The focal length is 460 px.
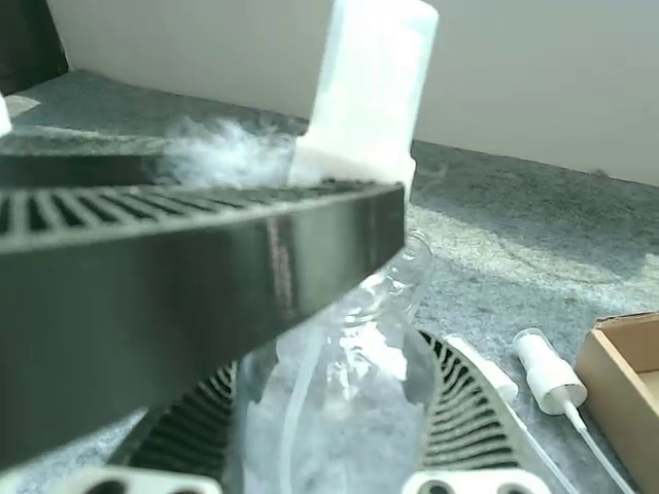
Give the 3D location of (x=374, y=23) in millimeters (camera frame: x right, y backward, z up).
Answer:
(5, -76, 36)

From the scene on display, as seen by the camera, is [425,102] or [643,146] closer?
[643,146]

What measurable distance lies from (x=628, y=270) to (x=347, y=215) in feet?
1.011

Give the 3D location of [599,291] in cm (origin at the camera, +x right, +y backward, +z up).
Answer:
(16.2, -29.3, -2.8)

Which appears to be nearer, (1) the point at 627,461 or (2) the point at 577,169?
(1) the point at 627,461

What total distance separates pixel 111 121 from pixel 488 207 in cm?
41.9

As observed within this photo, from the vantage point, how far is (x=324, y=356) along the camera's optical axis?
9.1 cm

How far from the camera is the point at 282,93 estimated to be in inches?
20.39

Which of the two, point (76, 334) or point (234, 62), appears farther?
point (234, 62)

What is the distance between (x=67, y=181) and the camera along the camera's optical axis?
7.8 centimetres

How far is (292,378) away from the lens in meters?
0.090

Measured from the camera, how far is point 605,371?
0.207 m

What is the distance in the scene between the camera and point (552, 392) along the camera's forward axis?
216 mm

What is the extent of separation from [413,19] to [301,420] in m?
0.074

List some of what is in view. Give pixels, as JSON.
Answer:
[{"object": "upright clear bottle", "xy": [340, 395]}]

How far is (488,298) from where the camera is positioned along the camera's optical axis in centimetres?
29.0

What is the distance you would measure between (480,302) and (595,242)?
0.366ft

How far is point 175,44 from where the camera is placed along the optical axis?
551 mm
